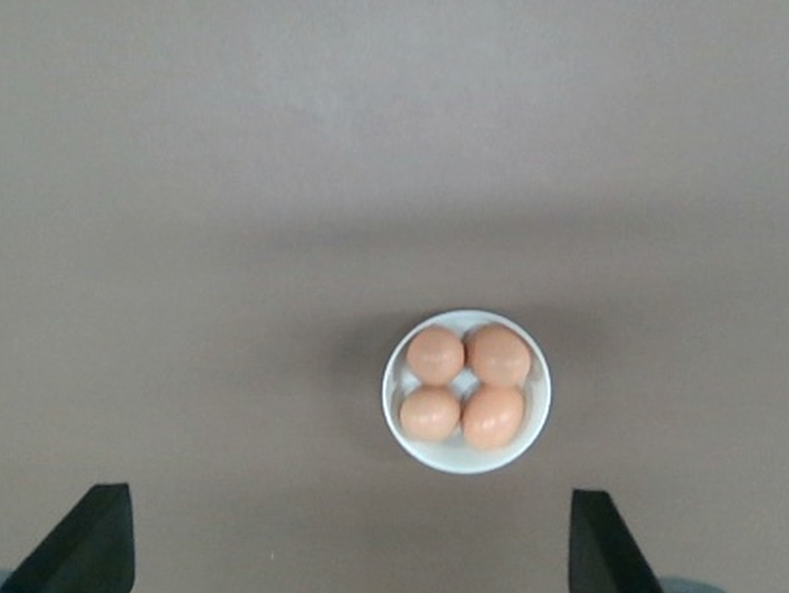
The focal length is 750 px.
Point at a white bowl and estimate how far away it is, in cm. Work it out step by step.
Position in the image: (451, 457)
Endpoints: (383, 391), (549, 391)
Span in the image = 549 - 383 = 166 px
Physical span ≈ 12.0 cm
Distance = focal length × physical span / span in the image = 750 × 12.0 / 166 = 54.2 cm
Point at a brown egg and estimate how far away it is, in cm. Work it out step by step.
Position in the image: (493, 412)
Endpoints: (493, 386), (493, 447)
Span in the image = 447 - 386 = 61 px
Physical span ≈ 4.4 cm
Distance = focal length × physical span / span in the image = 750 × 4.4 / 61 = 54.1 cm
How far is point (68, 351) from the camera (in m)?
0.573
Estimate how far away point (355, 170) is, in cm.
55.5
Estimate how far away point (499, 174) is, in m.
0.555
